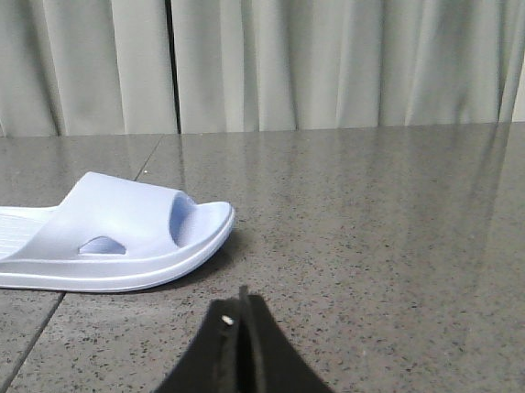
Give the along-axis distance from the fingertip plane to the slipper. Report lengths in mm. Format: JSON

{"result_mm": 184}

gripper has to go right for the slipper? Format: JSON

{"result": false}

